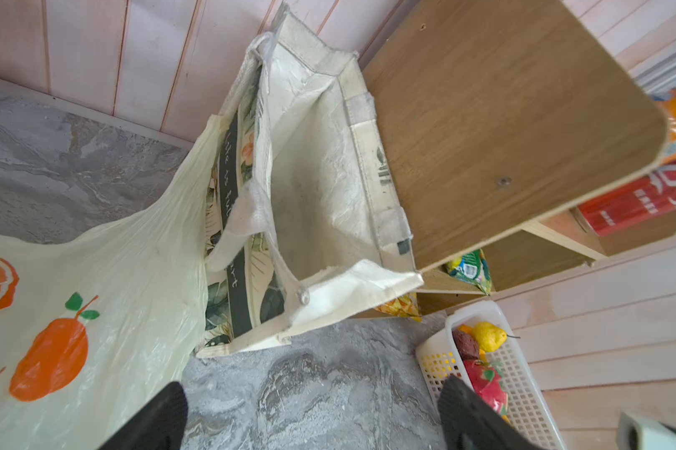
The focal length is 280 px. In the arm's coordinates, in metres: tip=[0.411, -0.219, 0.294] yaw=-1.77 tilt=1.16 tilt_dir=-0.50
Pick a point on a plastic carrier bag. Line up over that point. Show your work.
Plastic carrier bag: pixel (60, 332)
Going straight down, the gripper lands at: (151, 428)
Gap right in the image ≈ -0.087 m
Gap up in the image ≈ 0.042 m
Image right, in the arm's axes = (cos(yaw), sin(yaw)) = (cos(-1.77), sin(-1.77)) = (-0.198, -0.980)
Image up, in the arm's axes = (-sin(yaw), cos(yaw)) = (0.980, -0.198)
Move = gap right · image right + gap up · image up = -0.087 · (-0.198, -0.980) + 0.042 · (0.980, -0.198) = (0.058, 0.077) m
Goal = tip + move = (0.411, -0.219) + (0.058, 0.077) = (0.469, -0.142) m
Length of the move = √(0.058² + 0.077²) = 0.096 m
Lined up before the move (within 0.02 m)? 0.096 ≥ 0.02, so no
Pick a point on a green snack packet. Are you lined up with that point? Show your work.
Green snack packet: pixel (466, 268)
Going straight down, the gripper lands at: (151, 428)
Gap right in the image ≈ 0.327 m
Gap up in the image ≈ 0.177 m
Image right, in the arm's axes = (cos(yaw), sin(yaw)) = (cos(-1.77), sin(-1.77)) = (-0.198, -0.980)
Image up, in the arm's axes = (-sin(yaw), cos(yaw)) = (0.980, -0.198)
Move = gap right · image right + gap up · image up = 0.327 · (-0.198, -0.980) + 0.177 · (0.980, -0.198) = (0.109, -0.356) m
Goal = tip + move = (0.411, -0.219) + (0.109, -0.356) = (0.520, -0.575) m
Length of the move = √(0.109² + (-0.356)²) = 0.372 m
Lined up (within 0.02 m)? 0.372 ≥ 0.02, so no
